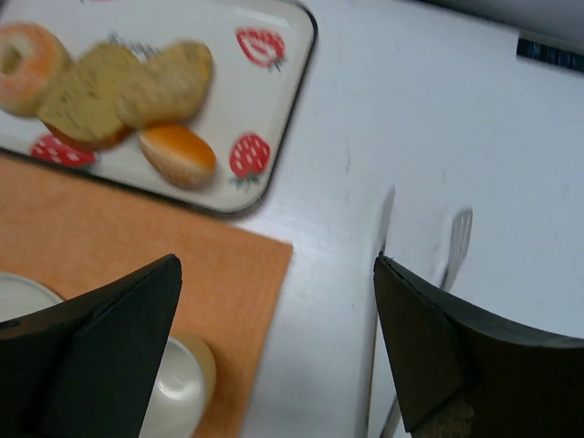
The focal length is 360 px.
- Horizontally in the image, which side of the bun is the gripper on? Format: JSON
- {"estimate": "right"}
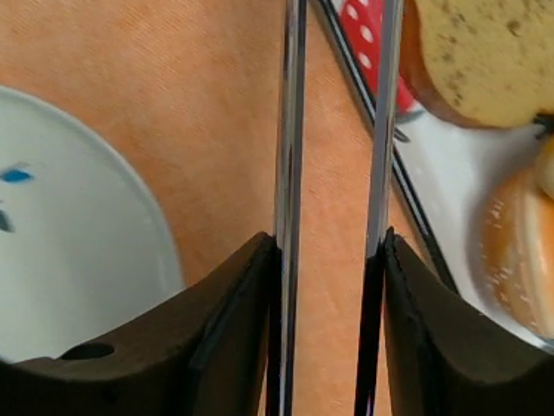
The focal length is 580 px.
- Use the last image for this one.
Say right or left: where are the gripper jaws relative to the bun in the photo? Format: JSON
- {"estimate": "left"}
